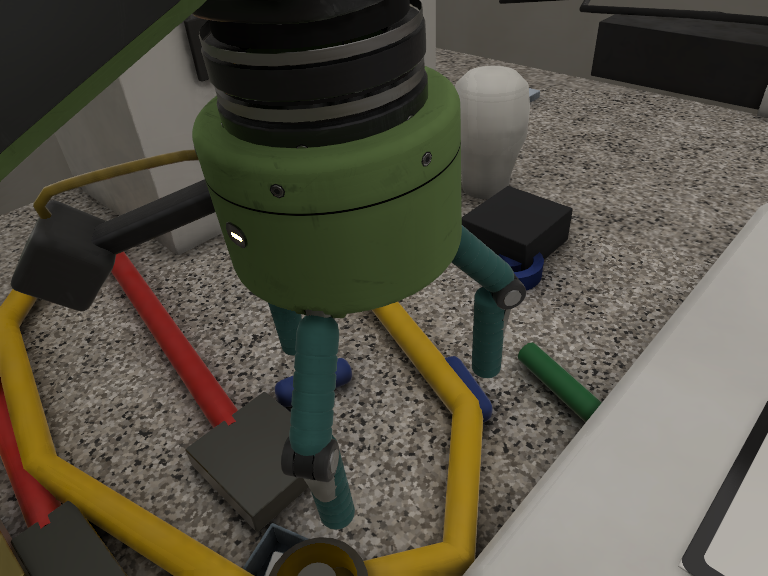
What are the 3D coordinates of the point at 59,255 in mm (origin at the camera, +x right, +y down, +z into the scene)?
(-98, -10, 177)

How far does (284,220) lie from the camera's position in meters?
0.161

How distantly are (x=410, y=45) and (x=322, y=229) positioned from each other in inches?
2.11

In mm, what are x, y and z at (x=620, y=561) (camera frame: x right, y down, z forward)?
(162, 188, 402)

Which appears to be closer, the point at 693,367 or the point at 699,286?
the point at 693,367

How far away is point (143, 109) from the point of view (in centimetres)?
69.0

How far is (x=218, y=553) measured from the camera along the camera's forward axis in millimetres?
470

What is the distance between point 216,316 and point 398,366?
0.773 feet

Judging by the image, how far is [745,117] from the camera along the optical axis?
1058 millimetres

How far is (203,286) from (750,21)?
40.43 inches

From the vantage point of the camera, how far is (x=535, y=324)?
660 millimetres

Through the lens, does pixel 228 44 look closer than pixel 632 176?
Yes

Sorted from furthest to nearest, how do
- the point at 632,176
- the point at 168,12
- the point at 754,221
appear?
the point at 632,176, the point at 754,221, the point at 168,12

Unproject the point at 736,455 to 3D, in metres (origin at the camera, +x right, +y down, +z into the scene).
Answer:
(0.278, 0.132, 0.462)

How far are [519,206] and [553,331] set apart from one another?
193 millimetres

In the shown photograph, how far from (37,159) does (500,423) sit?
1860 mm

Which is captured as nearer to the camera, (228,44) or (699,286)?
(228,44)

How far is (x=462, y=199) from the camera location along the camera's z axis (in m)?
0.885

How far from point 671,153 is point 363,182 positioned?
0.961m

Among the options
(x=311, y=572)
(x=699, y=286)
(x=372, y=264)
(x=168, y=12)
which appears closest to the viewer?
(x=168, y=12)

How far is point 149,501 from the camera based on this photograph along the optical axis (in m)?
0.510

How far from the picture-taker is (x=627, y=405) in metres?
0.507

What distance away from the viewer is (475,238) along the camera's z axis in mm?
229
